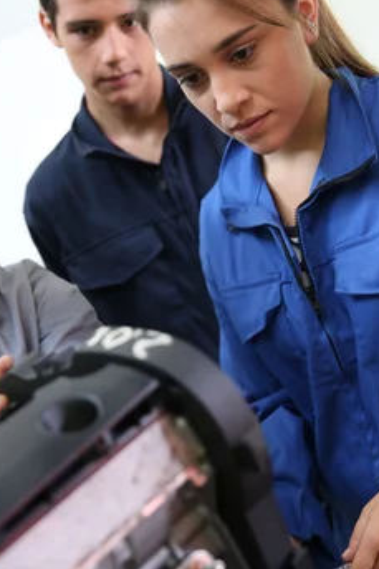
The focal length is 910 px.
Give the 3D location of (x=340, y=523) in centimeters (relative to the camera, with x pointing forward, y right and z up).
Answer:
(124, 21, -33)

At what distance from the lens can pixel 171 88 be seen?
1.83 m

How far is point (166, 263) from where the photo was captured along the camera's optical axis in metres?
1.79

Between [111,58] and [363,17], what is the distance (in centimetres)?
185

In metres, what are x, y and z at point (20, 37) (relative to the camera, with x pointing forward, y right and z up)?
(3.43, -0.63, 0.92)

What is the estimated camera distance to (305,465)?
1171 mm

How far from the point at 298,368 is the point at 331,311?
12 cm

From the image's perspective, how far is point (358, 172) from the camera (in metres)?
1.07

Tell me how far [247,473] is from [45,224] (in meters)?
1.28

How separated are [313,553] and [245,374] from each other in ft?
1.00

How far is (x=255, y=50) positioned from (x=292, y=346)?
364 mm

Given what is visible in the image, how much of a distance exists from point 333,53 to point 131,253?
70cm

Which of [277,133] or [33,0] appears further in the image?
[33,0]

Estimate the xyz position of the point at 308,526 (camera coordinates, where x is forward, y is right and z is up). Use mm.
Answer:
(1187, 157, -319)

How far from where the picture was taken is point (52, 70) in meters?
3.44

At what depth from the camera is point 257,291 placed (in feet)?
3.78

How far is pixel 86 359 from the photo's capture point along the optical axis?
0.67 meters

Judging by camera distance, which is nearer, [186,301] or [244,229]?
[244,229]

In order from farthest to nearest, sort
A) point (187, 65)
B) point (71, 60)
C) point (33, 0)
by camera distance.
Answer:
point (33, 0) > point (71, 60) > point (187, 65)

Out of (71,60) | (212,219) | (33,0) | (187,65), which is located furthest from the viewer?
(33,0)

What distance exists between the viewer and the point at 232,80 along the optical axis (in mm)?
1037

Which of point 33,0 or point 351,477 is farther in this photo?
point 33,0

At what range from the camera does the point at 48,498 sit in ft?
1.88
